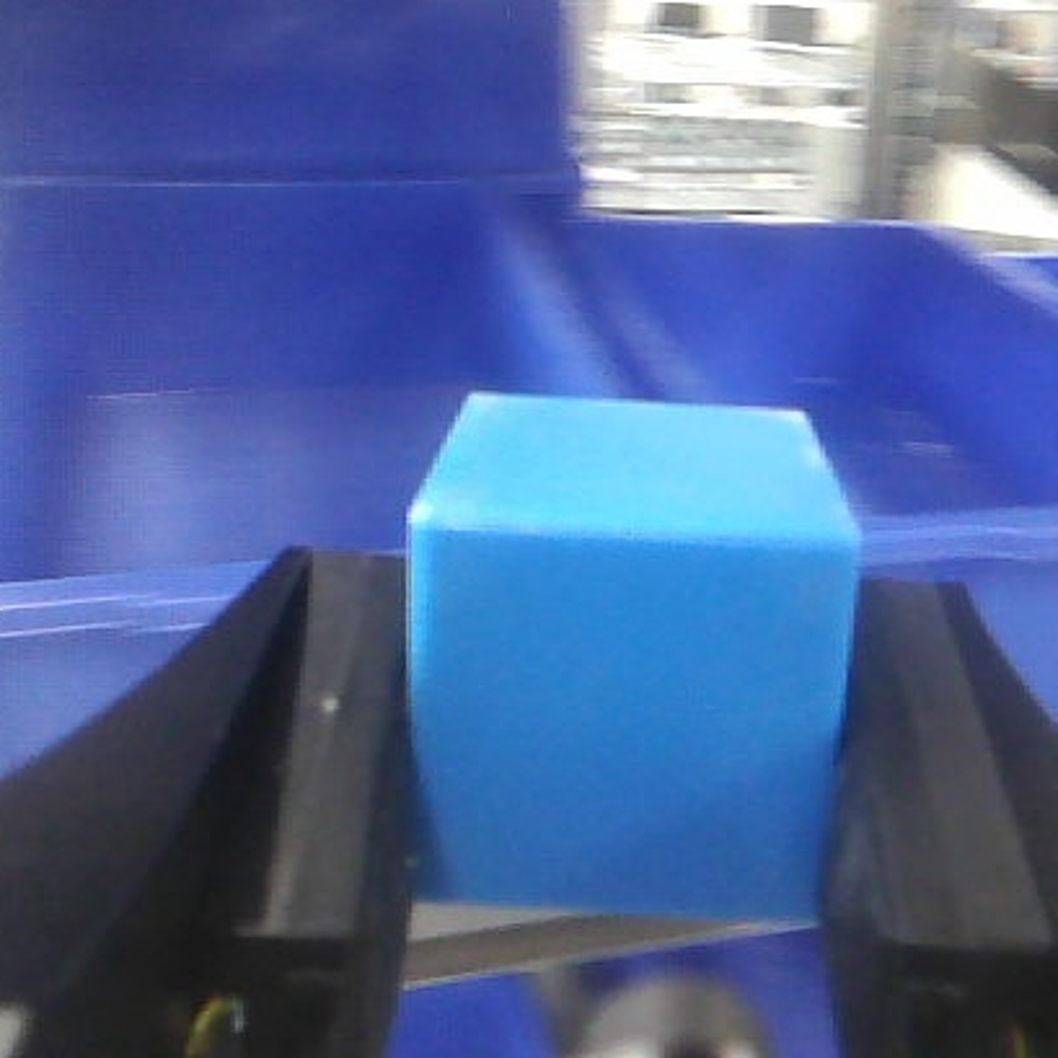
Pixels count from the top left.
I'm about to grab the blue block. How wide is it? ~35 mm
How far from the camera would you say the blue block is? ~99 mm
